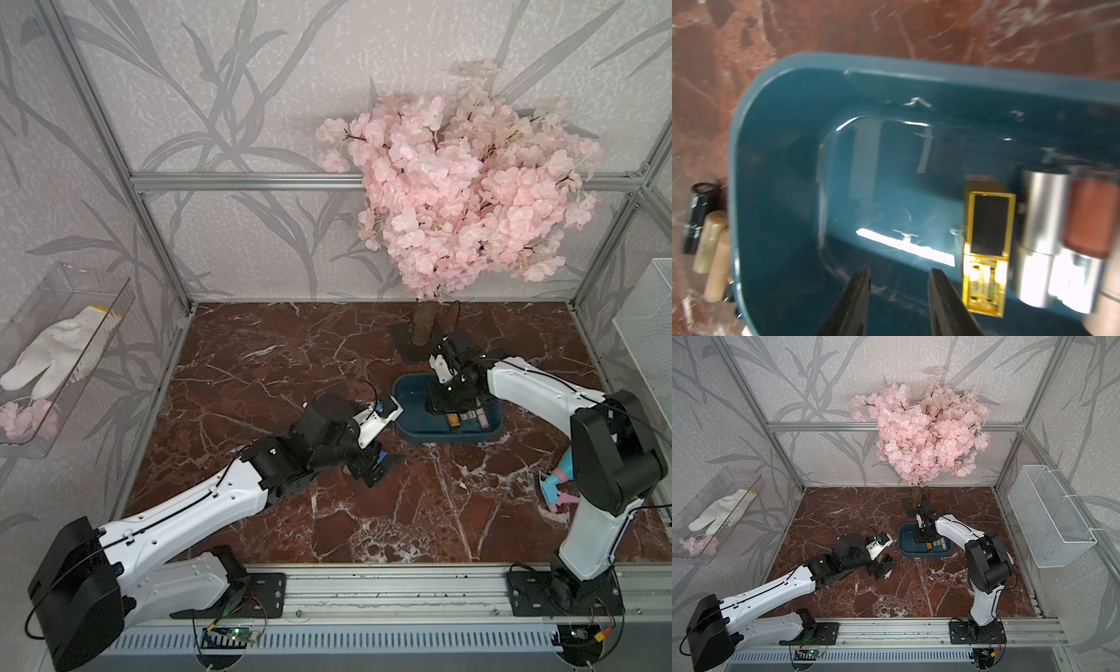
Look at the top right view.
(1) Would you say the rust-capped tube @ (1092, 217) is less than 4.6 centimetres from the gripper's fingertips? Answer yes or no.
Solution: no
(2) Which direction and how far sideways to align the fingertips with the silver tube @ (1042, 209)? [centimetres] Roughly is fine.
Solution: The side offset from the fingertips to the silver tube @ (1042, 209) works out to 8 centimetres to the right.
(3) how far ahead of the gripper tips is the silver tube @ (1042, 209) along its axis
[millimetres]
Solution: Ignoring sideways offset, the silver tube @ (1042, 209) is ahead of the fingertips along the gripper's axis by 21 millimetres.
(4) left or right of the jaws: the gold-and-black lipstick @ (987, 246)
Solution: From the hand's current position, the gold-and-black lipstick @ (987, 246) is to the right.
